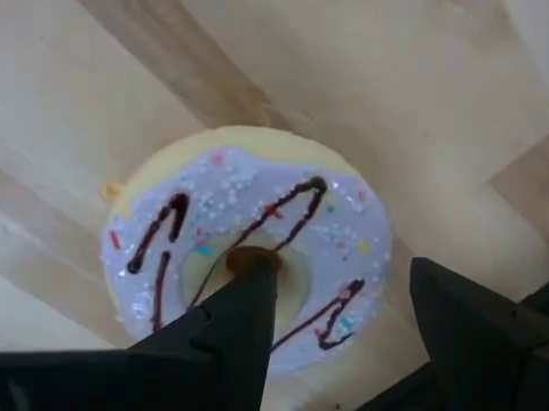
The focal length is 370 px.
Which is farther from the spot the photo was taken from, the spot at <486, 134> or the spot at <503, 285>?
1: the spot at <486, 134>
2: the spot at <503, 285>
2
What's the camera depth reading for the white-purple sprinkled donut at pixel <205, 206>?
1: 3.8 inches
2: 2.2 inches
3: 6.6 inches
1
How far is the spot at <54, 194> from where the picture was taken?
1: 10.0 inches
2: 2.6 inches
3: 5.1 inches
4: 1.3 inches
3
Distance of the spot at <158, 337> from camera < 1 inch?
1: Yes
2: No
2
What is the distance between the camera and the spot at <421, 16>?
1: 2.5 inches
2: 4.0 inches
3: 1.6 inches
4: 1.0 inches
2
